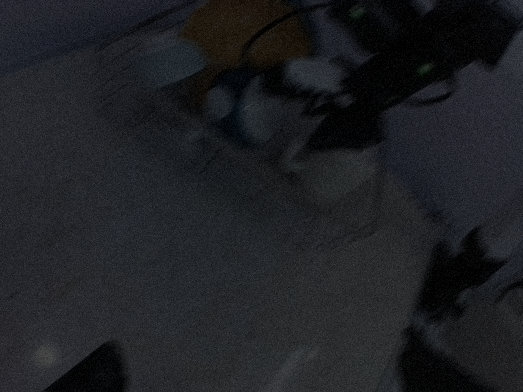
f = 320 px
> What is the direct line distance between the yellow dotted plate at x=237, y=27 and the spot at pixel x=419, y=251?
Approx. 52.3 cm
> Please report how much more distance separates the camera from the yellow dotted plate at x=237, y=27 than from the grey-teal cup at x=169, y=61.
Approx. 6.1 cm
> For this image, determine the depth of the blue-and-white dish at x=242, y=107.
Approx. 36.6 cm
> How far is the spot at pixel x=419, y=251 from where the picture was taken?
Approx. 58.9 cm
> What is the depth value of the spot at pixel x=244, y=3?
Approx. 39.4 cm
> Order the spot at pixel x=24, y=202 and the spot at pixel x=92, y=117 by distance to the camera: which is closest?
The spot at pixel x=24, y=202
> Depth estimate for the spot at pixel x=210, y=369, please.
Approx. 30.6 cm
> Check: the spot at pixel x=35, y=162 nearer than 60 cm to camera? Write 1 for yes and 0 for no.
1
